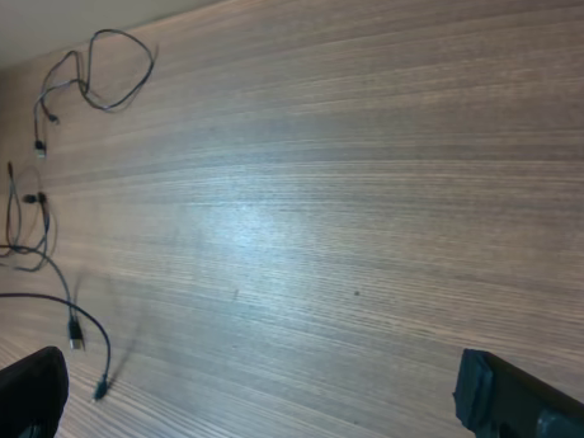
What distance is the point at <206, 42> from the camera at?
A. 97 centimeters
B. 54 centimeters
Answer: B. 54 centimeters
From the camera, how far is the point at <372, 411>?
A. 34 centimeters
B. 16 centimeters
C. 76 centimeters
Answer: A. 34 centimeters
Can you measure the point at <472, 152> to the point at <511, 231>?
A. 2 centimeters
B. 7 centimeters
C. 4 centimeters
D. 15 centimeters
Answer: B. 7 centimeters
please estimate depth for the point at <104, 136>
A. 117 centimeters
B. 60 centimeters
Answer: B. 60 centimeters
